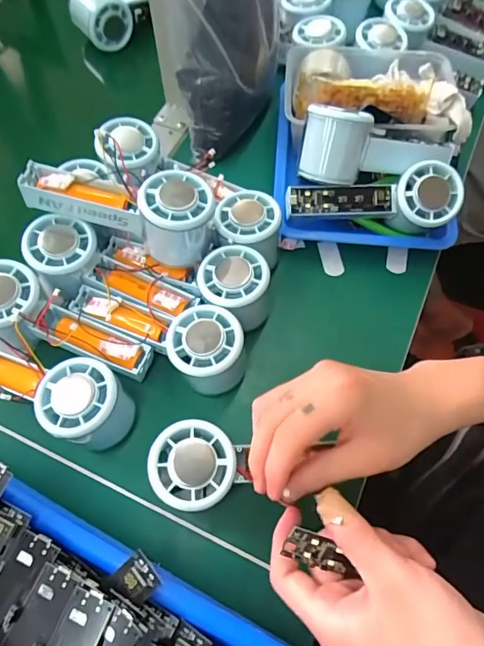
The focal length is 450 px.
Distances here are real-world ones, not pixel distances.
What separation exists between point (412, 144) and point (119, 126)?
10.68 inches

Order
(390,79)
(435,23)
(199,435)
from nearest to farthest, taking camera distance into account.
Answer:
(199,435), (390,79), (435,23)

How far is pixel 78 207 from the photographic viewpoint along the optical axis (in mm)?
354

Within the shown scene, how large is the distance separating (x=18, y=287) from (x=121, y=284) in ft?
0.26

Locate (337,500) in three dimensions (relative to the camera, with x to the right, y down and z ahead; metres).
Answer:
(0.057, 0.106, 0.265)

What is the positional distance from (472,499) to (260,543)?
7.72 inches

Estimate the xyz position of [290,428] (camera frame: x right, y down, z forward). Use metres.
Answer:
(0.028, 0.061, 0.258)

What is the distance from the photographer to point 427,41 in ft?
1.66

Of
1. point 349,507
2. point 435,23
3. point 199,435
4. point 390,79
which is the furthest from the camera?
point 435,23

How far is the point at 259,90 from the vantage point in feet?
1.52

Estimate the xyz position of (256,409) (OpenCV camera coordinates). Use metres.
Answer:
(0.010, 0.057, 0.291)

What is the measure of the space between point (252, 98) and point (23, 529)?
16.42 inches

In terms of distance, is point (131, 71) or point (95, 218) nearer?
point (95, 218)

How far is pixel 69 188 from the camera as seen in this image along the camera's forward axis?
353mm

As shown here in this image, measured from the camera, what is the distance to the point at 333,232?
1.358 feet

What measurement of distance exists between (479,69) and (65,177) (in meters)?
0.48

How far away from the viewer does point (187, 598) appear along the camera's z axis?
262mm

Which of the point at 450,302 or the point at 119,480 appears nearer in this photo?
the point at 119,480

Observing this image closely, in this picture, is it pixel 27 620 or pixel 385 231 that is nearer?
pixel 27 620

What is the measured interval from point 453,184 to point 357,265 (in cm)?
10.7

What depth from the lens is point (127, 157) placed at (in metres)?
0.41

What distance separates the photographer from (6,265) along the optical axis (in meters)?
0.35

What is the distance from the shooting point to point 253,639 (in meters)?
0.26
